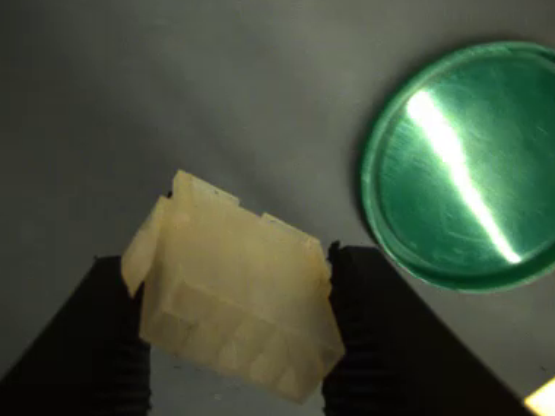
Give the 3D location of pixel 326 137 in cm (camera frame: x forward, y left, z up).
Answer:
(28.7, -1.6, 2.3)

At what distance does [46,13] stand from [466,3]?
0.131 m

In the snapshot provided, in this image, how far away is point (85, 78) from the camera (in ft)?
0.867

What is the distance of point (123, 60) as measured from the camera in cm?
26.5

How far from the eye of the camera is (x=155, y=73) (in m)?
0.268

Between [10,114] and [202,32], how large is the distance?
0.206 ft

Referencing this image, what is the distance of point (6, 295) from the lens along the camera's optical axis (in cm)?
28.2

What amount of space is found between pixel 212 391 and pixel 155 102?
10.4 cm

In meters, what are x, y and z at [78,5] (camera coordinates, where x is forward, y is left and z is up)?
(0.257, 0.058, 0.060)

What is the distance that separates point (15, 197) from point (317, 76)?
0.102 m

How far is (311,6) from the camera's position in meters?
0.271

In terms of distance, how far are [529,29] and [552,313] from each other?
0.101m

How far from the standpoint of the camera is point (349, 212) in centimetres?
29.7

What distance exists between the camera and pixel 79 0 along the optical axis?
0.840 ft

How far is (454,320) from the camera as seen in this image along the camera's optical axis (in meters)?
0.314

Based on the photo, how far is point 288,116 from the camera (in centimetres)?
28.2

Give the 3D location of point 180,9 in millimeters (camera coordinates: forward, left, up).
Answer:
(263, 29, 60)

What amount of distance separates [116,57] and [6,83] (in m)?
0.033
